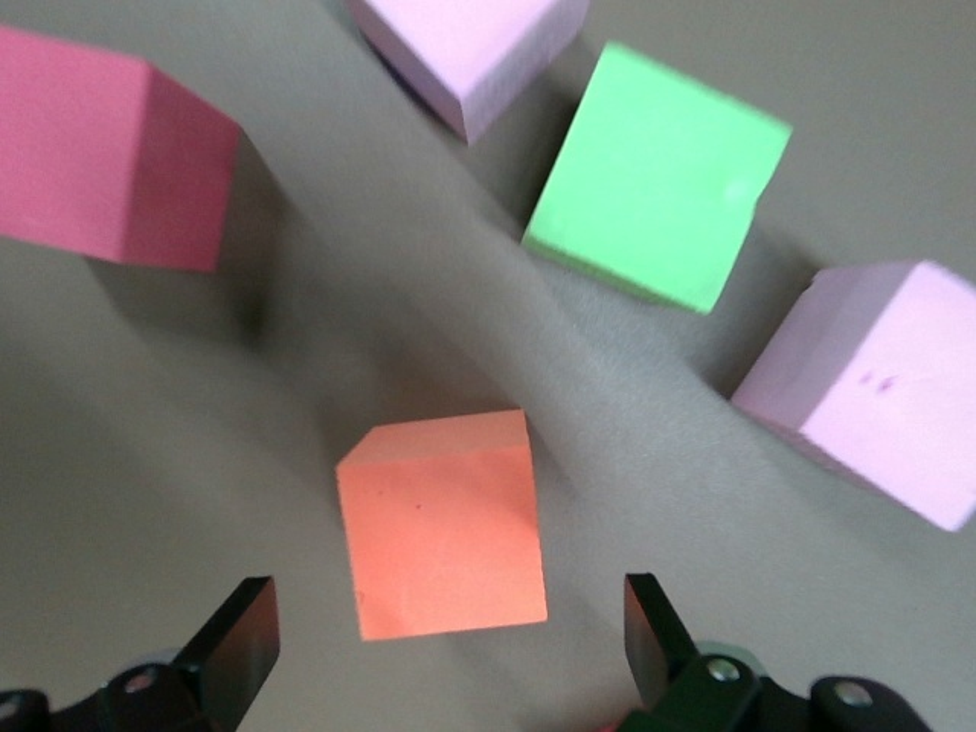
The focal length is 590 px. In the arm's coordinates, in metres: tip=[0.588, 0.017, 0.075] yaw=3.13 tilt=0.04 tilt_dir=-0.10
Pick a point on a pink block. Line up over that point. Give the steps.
Pink block: at (116, 160)
Spot straight below the gripper: (457, 556)
Error right in the picture ≈ -0.099 m
Error up in the picture ≈ 0.122 m
Picture right, in the arm's axes = (cos(yaw), sin(yaw)) = (cos(3.13), sin(3.13)) = (-1.000, 0.012)
Picture up, in the arm's axes = (-sin(yaw), cos(yaw)) = (-0.012, -1.000)
Move = error right × picture right + error up × picture up = -0.099 × (-1.000, 0.012) + 0.122 × (-0.012, -1.000) = (0.098, -0.123) m
Goal = tip + move = (0.588, 0.017) + (0.098, -0.123) = (0.686, -0.106) m
Distance to move = √(0.098² + (-0.123)²) = 0.157 m
Lined up before moving (within 0.02 m)? 0.157 ≥ 0.02, so no
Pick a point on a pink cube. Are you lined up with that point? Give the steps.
Pink cube: at (465, 54)
Spot straight below the gripper: (457, 556)
Error right in the picture ≈ 0.005 m
Error up in the picture ≈ 0.148 m
Picture right, in the arm's axes = (cos(yaw), sin(yaw)) = (cos(3.13), sin(3.13)) = (-1.000, 0.012)
Picture up, in the arm's axes = (-sin(yaw), cos(yaw)) = (-0.012, -1.000)
Move = error right × picture right + error up × picture up = 0.005 × (-1.000, 0.012) + 0.148 × (-0.012, -1.000) = (-0.007, -0.148) m
Goal = tip + move = (0.588, 0.017) + (-0.007, -0.148) = (0.581, -0.131) m
Distance to move = √((-0.007)² + (-0.148)²) = 0.148 m
Lined up (within 0.02 m)? 0.148 ≥ 0.02, so no
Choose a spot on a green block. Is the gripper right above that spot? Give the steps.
Green block: at (665, 163)
Spot straight below the gripper: (457, 556)
Error right in the picture ≈ 0.062 m
Error up in the picture ≈ 0.117 m
Picture right, in the arm's axes = (cos(yaw), sin(yaw)) = (cos(3.13), sin(3.13)) = (-1.000, 0.012)
Picture up, in the arm's axes = (-sin(yaw), cos(yaw)) = (-0.012, -1.000)
Move = error right × picture right + error up × picture up = 0.062 × (-1.000, 0.012) + 0.117 × (-0.012, -1.000) = (-0.063, -0.116) m
Goal = tip + move = (0.588, 0.017) + (-0.063, -0.116) = (0.525, -0.099) m
Distance to move = √((-0.063)² + (-0.116)²) = 0.132 m
Lined up (within 0.02 m)? 0.132 ≥ 0.02, so no
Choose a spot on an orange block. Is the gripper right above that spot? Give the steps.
Orange block: at (435, 491)
Spot straight below the gripper: (457, 556)
Error right in the picture ≈ -0.006 m
Error up in the picture ≈ 0.021 m
Picture right, in the arm's axes = (cos(yaw), sin(yaw)) = (cos(3.13), sin(3.13)) = (-1.000, 0.012)
Picture up, in the arm's axes = (-sin(yaw), cos(yaw)) = (-0.012, -1.000)
Move = error right × picture right + error up × picture up = -0.006 × (-1.000, 0.012) + 0.021 × (-0.012, -1.000) = (0.006, -0.021) m
Goal = tip + move = (0.588, 0.017) + (0.006, -0.021) = (0.594, -0.004) m
Distance to move = √(0.006² + (-0.021)²) = 0.022 m
Lined up (within 0.02 m)? 0.022 ≥ 0.02, so no
